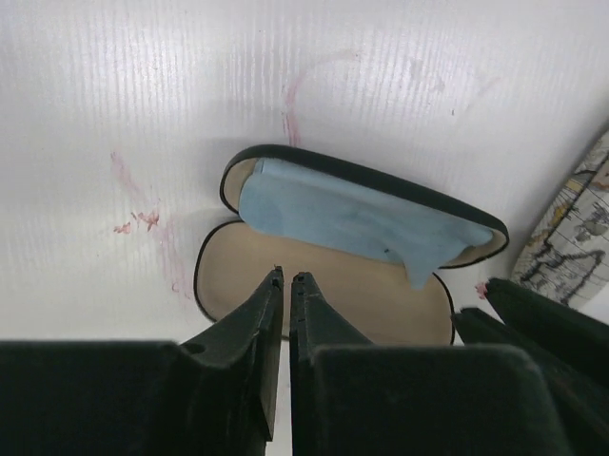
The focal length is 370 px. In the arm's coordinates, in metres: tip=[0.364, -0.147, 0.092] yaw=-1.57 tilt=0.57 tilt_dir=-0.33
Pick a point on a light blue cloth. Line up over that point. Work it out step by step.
Light blue cloth: at (295, 201)
Spot straight below the gripper: (271, 226)
Error right in the image ≈ 0.014 m
Error up in the image ≈ 0.013 m
Image right, in the arm's axes = (cos(yaw), sin(yaw)) = (cos(-1.57), sin(-1.57)) = (0.001, -1.000)
Image up, in the arm's axes = (-sin(yaw), cos(yaw)) = (1.000, 0.001)
Move = error right × image right + error up × image up = 0.014 × (0.001, -1.000) + 0.013 × (1.000, 0.001) = (0.013, -0.014) m
Target = tip + move = (0.364, -0.147) + (0.013, -0.014) = (0.377, -0.161) m
Distance to move = √(0.013² + (-0.014)²) = 0.019 m
Already lined up (within 0.02 m)? 0.019 < 0.02, so yes
